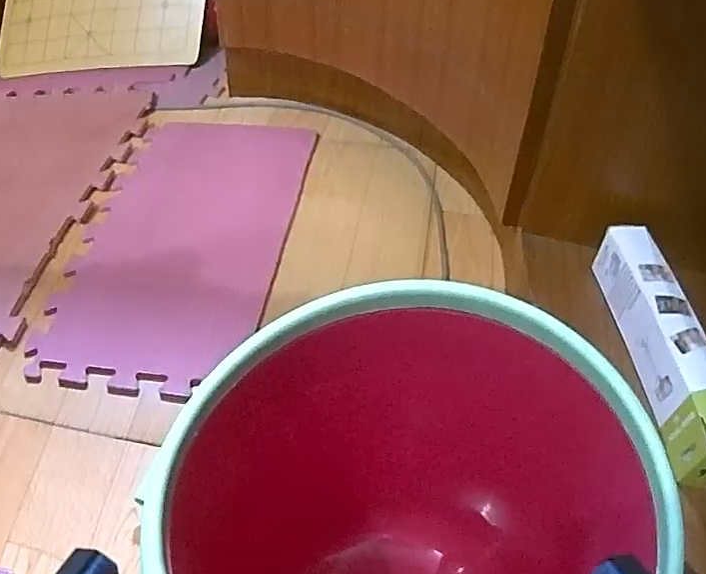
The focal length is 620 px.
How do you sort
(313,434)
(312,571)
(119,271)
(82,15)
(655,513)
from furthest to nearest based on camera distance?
1. (82,15)
2. (119,271)
3. (312,571)
4. (313,434)
5. (655,513)

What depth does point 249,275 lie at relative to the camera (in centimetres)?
67.7

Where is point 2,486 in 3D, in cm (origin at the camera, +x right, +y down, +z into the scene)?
(-33.7, 17.8, 49.4)

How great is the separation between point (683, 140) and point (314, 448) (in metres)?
0.383

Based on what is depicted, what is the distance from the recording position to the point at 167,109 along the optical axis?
923 millimetres

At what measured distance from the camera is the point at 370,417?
14.58 inches

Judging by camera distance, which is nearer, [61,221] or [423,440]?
[423,440]

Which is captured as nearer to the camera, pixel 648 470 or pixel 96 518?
pixel 648 470

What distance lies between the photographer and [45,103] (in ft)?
3.079

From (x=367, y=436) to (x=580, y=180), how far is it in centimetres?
29.9

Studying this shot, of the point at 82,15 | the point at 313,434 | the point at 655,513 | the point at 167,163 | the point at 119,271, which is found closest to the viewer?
the point at 655,513

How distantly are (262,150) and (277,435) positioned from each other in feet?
1.904

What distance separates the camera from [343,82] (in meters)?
0.881

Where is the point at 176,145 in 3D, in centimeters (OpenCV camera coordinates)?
(-25.3, -21.1, 85.1)

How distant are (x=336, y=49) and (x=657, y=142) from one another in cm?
46.5

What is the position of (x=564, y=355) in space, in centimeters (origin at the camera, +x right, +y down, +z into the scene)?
(11.0, 3.3, 30.3)

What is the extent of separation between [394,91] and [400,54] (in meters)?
0.051

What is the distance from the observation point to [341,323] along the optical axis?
12.72 inches

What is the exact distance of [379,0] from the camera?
69.1 cm

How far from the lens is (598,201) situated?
0.520m

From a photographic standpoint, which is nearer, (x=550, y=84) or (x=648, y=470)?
(x=648, y=470)

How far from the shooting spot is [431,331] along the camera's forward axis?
1.088 ft

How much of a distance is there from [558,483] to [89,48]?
107.8 cm
